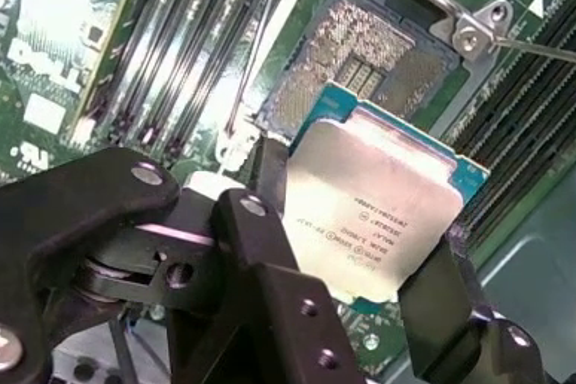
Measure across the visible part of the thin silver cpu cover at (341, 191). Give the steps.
True size ≈ 4.2 cm
Edge pixels: (289, 161), (432, 246)
Size in the image = √((432 − 289)² + (246 − 161)²) = 166 px
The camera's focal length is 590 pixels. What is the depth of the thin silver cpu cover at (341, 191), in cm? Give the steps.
Distance from the camera = focal length × true size / size in the image = 590 × 4.2 / 166 = 14.9 cm
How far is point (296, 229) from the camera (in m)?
0.145
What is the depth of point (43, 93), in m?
0.216
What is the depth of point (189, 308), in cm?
11.0
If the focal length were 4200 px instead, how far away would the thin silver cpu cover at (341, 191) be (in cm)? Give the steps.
Distance from the camera = focal length × true size / size in the image = 4200 × 4.2 / 166 = 106.3 cm
